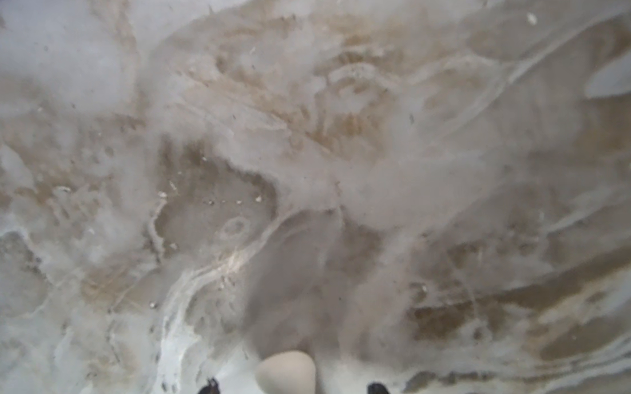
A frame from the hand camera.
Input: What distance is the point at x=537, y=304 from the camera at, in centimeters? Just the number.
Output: 10.4
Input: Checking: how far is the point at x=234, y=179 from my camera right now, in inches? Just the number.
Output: 4.0
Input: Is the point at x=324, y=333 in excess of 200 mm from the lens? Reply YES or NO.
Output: NO
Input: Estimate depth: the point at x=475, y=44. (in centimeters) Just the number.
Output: 9.0
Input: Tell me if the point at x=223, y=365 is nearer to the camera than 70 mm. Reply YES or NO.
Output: NO
